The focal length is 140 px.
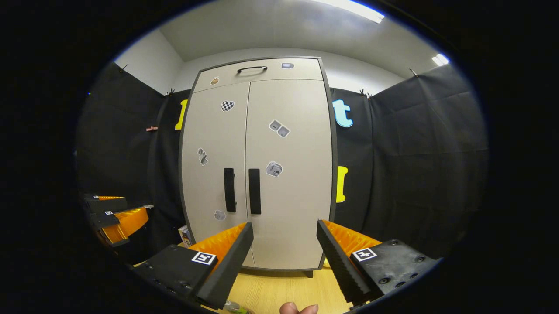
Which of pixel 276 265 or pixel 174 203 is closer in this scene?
pixel 276 265

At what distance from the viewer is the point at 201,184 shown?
0.395 meters

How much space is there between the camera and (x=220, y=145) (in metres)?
0.399

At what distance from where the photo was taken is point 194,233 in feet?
1.281

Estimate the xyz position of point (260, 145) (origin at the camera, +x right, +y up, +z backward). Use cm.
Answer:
(-5.6, 4.8, -39.4)

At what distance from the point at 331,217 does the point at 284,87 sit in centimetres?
49.7

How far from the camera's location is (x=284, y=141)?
393 millimetres

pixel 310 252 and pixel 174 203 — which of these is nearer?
pixel 310 252

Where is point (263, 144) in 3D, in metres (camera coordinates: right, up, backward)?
(-0.046, 0.051, -0.394)

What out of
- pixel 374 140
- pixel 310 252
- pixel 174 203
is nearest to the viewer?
pixel 310 252

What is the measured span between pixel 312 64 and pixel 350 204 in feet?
3.651

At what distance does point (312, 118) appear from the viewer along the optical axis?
15.48 inches

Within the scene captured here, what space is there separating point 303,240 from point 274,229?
0.339 ft

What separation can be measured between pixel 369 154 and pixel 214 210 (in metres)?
1.189

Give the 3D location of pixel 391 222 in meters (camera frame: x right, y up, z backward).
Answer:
(0.840, -0.530, -0.710)

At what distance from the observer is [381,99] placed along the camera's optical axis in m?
0.906

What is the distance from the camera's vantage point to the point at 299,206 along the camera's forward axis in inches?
15.01

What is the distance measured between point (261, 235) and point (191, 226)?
0.273 meters

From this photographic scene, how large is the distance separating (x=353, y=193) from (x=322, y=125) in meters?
0.878

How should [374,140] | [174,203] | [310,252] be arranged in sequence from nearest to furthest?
[310,252], [174,203], [374,140]

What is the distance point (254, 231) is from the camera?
382 millimetres

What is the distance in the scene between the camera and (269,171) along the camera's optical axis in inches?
15.31

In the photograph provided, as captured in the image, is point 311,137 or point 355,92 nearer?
point 311,137
